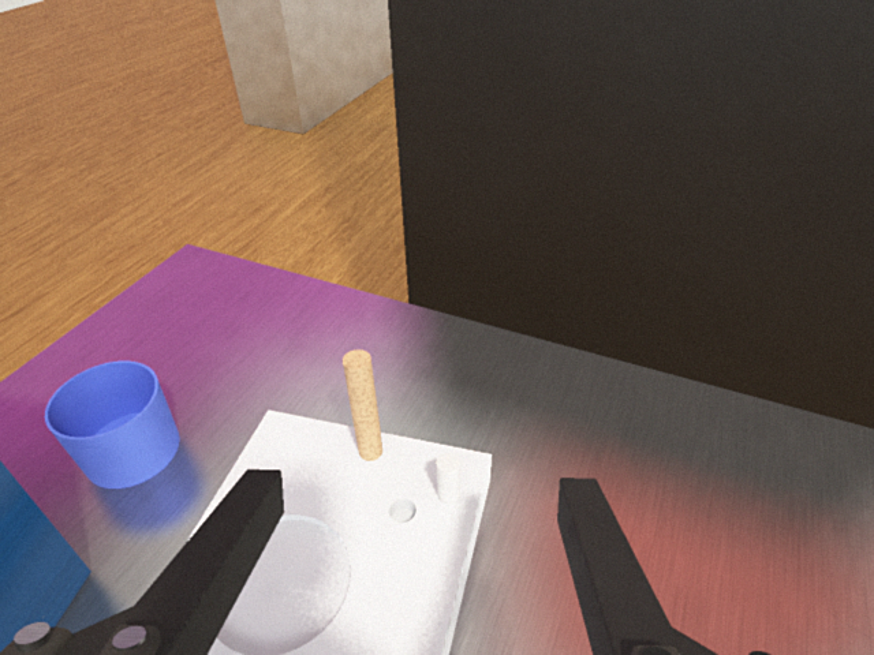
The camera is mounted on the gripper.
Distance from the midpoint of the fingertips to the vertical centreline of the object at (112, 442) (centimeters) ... 17cm
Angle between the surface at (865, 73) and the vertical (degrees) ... 0°
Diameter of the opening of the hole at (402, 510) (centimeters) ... 1cm
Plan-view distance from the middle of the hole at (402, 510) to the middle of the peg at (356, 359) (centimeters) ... 3cm
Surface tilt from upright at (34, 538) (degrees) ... 0°
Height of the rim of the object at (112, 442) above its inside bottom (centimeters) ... 3cm
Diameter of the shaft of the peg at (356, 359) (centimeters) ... 1cm
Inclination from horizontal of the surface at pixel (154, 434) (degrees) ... 87°
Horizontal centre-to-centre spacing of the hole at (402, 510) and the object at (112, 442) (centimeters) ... 14cm
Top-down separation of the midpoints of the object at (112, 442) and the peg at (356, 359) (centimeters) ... 12cm
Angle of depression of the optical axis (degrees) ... 41°
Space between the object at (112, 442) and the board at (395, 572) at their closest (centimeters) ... 4cm
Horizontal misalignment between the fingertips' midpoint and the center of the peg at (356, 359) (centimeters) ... 8cm
